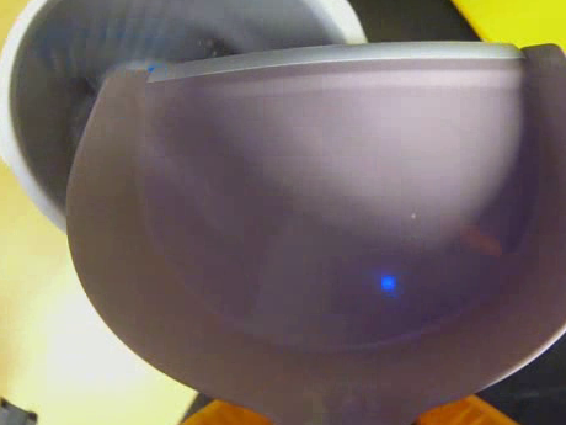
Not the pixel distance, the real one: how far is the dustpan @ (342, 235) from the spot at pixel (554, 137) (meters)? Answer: 0.101 m
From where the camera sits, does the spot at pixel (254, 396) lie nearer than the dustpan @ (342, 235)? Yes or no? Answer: yes
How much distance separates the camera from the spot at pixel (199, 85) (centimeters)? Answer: 16.0 cm
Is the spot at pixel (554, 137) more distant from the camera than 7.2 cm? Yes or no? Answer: yes
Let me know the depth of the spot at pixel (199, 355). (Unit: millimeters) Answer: 127 mm
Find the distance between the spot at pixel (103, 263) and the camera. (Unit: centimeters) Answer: 13.5 cm
